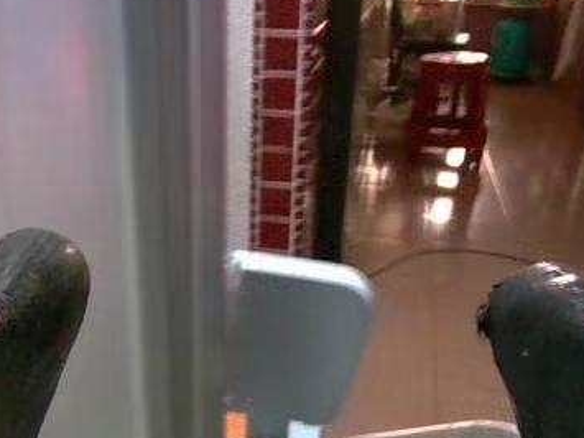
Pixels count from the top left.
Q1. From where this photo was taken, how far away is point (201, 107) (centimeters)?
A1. Approximately 24.9cm.

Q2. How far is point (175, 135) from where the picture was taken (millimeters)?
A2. Approximately 244mm.

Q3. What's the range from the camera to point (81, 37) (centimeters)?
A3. Approximately 22.1cm.

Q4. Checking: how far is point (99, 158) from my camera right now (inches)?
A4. Approximately 9.3in.

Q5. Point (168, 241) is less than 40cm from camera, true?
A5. Yes.

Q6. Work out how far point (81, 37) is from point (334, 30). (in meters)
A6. Approximately 0.781m.

